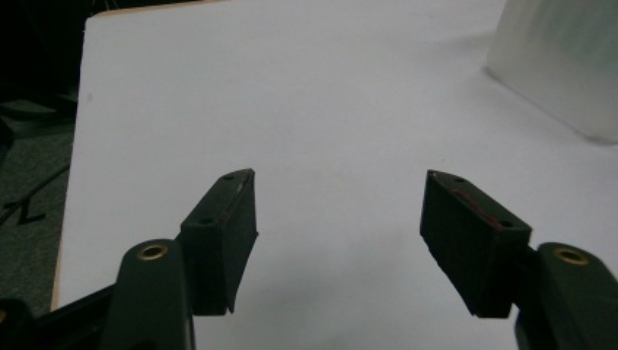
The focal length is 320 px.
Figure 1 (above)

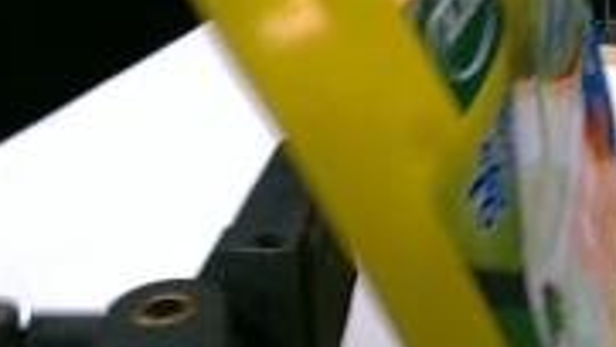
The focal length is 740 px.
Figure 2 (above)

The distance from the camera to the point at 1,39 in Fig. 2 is 119.3 cm.
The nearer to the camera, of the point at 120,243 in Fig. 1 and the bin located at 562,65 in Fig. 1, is the point at 120,243 in Fig. 1.
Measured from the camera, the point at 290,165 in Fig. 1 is 20.9 cm away.
